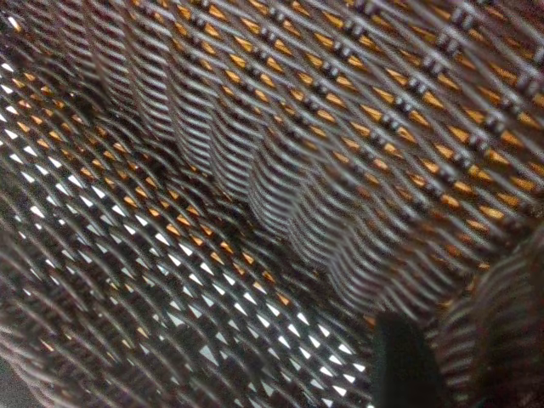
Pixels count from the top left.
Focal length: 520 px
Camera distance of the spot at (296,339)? 0.184 meters
